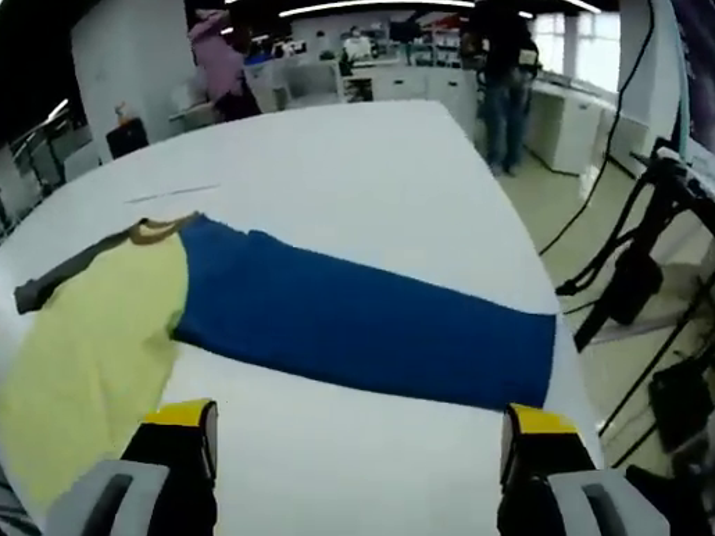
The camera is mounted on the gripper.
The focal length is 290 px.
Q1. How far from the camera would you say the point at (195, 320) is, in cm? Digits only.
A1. 23.7

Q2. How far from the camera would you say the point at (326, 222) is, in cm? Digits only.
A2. 35.1

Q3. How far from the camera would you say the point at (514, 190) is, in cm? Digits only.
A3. 189.4

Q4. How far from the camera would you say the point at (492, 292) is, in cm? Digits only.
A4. 24.6

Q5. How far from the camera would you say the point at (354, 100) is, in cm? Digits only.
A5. 203.3

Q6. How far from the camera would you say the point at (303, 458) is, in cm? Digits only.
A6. 15.5

